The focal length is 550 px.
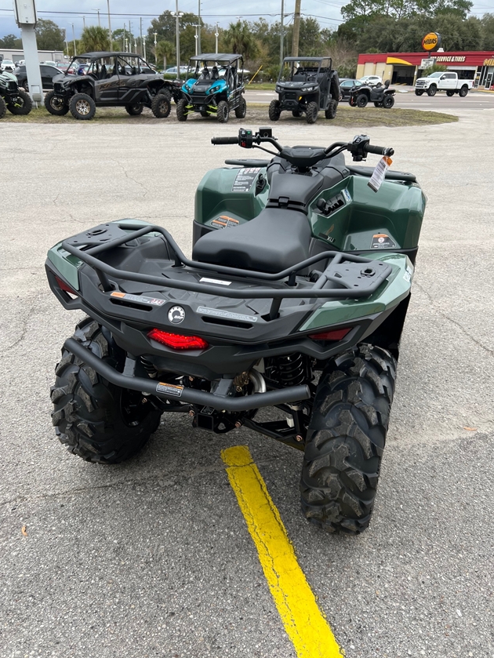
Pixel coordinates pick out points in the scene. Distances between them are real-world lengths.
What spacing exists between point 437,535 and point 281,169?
2.14 m

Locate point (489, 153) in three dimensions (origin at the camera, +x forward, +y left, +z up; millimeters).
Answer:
(13653, -5995, 4338)

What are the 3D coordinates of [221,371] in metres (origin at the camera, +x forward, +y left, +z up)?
(1.99, 0.09, -0.15)

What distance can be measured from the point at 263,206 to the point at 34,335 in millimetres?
1996

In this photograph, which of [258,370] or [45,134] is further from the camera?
[45,134]

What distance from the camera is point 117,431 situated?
257 cm

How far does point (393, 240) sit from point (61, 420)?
217 cm

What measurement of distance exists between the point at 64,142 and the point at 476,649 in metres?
13.6

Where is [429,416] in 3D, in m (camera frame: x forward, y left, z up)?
(3.29, -1.08, -0.52)

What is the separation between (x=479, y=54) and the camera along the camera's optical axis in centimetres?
6414

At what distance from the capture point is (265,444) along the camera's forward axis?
3.02 meters

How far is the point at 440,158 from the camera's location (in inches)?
492

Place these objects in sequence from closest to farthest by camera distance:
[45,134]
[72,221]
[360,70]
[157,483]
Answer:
[157,483] → [72,221] → [45,134] → [360,70]

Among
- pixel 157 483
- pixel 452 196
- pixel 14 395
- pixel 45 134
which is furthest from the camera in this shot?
pixel 45 134

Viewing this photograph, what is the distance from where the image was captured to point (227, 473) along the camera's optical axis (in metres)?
2.77

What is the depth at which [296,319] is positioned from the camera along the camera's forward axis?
1.88 metres

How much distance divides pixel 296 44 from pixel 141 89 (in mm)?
16529

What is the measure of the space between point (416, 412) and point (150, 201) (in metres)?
5.81

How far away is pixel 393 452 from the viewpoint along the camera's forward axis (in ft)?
9.72

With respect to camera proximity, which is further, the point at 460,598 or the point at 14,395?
the point at 14,395

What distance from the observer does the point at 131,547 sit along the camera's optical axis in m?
2.32

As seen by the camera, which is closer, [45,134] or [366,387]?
[366,387]

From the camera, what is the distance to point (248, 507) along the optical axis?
2543 millimetres
